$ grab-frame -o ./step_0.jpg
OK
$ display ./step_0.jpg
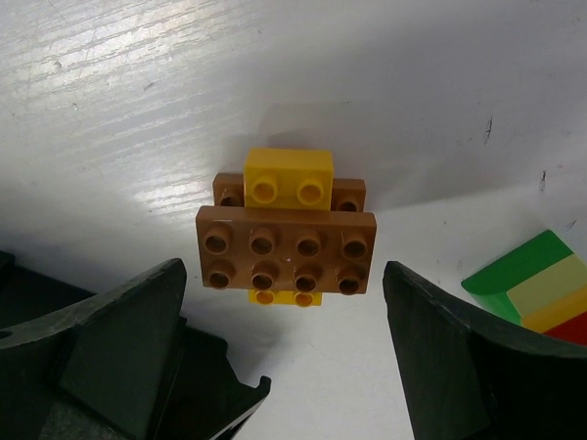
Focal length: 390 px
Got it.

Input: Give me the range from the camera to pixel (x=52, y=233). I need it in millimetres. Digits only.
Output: 182
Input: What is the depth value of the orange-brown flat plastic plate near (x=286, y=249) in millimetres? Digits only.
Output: 137
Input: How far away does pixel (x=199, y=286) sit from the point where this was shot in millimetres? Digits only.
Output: 196
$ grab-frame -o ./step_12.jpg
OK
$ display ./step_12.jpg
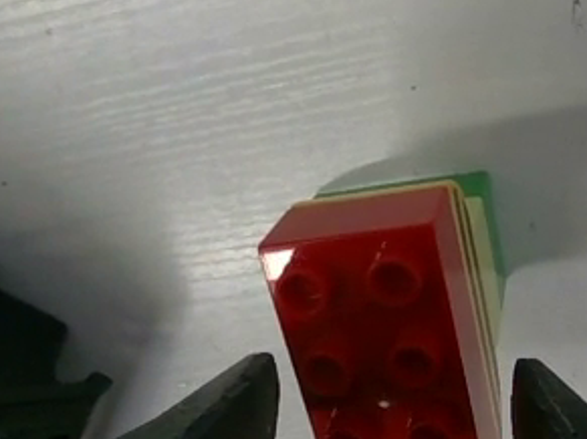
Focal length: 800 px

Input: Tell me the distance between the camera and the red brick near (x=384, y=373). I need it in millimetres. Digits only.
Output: 132
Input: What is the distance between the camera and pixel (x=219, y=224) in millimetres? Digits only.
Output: 226
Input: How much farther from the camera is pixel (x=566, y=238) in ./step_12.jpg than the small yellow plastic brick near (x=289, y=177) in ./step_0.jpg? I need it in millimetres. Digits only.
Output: 63
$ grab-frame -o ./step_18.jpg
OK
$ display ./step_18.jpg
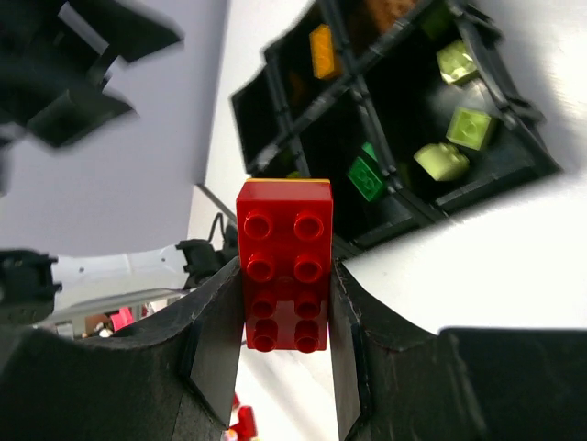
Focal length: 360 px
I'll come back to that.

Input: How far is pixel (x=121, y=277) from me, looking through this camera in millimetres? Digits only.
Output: 558
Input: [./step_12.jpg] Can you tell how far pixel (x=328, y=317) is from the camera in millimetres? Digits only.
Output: 130
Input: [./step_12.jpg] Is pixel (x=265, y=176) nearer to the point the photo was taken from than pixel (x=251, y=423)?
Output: No.
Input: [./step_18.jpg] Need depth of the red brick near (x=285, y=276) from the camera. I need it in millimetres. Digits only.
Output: 134
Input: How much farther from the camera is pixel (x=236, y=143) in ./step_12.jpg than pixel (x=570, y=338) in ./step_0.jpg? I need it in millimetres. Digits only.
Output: 93
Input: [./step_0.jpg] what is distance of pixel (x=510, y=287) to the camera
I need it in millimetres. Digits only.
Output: 169
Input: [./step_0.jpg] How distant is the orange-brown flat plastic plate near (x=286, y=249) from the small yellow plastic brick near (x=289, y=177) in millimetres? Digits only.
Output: 25
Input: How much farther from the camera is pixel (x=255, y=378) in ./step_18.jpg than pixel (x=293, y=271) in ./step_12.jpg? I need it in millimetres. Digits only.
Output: 647
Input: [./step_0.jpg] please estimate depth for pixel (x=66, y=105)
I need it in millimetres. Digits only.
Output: 149
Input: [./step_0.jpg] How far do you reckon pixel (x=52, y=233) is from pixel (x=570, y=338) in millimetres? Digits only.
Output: 216
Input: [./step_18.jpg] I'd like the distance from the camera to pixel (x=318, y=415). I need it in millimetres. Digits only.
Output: 611
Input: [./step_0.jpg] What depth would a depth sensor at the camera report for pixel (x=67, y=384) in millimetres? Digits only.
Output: 78
